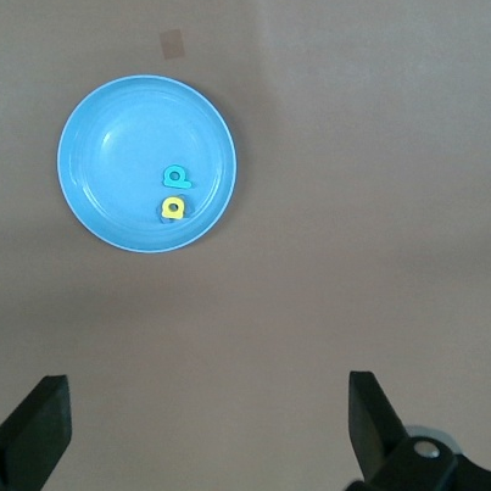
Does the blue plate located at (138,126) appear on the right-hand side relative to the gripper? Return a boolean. false
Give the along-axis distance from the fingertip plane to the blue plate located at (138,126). 380 millimetres
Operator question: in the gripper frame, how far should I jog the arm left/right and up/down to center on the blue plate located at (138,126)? 107 millimetres to the left, then 117 millimetres up
